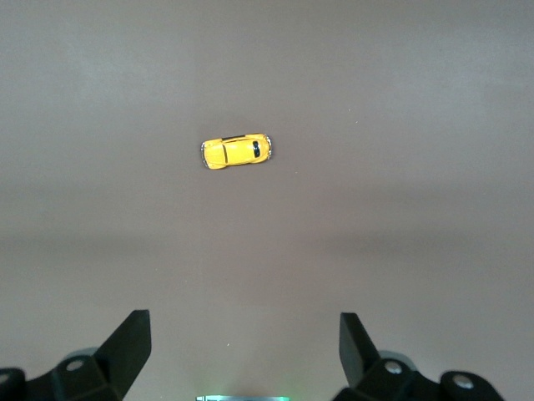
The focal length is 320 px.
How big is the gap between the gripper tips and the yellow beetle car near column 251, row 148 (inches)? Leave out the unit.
14.6
